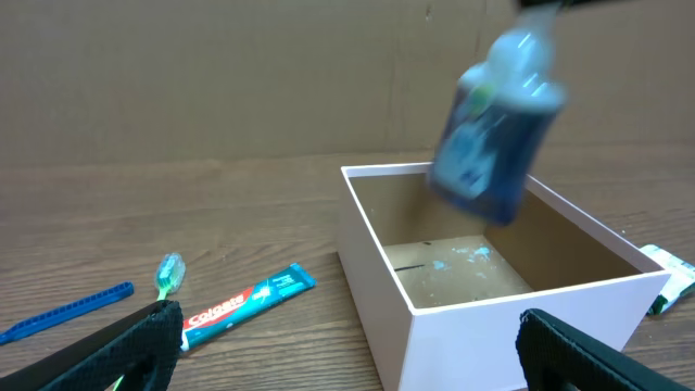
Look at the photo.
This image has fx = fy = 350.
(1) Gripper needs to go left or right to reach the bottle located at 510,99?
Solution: Right
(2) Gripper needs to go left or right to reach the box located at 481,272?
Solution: Right
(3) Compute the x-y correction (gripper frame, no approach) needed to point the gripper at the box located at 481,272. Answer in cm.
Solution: Right by 14 cm and down by 16 cm
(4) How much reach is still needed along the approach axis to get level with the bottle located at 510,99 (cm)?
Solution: 16 cm
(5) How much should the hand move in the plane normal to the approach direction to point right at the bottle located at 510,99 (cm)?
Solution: Right by 11 cm and up by 3 cm
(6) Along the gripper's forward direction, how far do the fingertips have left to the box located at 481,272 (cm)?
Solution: 23 cm
